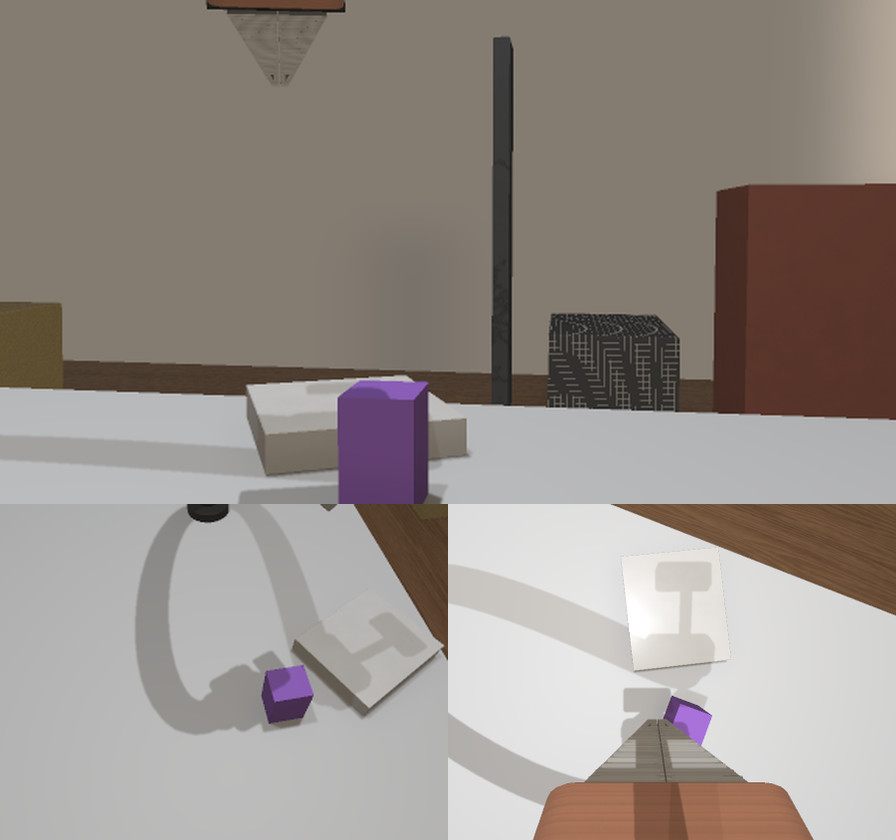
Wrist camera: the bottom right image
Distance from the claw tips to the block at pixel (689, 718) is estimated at 0.211 m.
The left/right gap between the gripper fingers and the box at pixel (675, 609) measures 0.045 m right.
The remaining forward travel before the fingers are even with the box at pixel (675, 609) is 0.266 m.
